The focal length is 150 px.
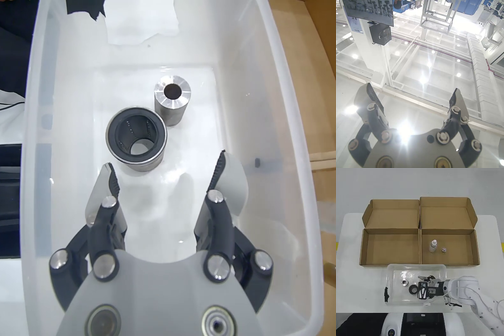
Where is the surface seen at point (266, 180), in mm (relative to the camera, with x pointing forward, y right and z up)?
(136, 90, -11)

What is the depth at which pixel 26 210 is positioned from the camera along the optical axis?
3.53 inches

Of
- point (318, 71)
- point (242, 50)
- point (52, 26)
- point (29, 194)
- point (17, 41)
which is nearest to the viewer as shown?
point (29, 194)

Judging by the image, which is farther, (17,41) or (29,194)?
(17,41)

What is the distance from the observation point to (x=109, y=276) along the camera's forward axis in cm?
5.5

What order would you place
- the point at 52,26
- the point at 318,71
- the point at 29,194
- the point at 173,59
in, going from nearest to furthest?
1. the point at 29,194
2. the point at 52,26
3. the point at 173,59
4. the point at 318,71

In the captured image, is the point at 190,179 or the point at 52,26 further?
the point at 190,179

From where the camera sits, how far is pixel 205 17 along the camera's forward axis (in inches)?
5.59

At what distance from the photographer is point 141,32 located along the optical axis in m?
0.15

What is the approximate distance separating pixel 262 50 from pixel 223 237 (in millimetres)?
157

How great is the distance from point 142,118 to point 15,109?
515 mm

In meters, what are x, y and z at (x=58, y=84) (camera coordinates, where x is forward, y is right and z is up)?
(0.127, -0.097, 0.074)

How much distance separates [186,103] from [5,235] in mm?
665

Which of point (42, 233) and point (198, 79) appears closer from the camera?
point (42, 233)

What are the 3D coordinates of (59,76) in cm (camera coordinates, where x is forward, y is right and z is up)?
(12.9, -9.9, 8.2)

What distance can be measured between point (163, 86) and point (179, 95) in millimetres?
18

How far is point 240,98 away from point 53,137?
0.617 feet

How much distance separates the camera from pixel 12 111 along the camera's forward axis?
1.333ft

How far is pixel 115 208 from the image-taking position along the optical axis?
85 mm

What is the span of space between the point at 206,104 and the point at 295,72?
16.2 centimetres

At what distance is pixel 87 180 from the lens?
18.4 cm

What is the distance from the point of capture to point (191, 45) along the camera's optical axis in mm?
176

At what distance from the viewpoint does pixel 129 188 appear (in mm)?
189
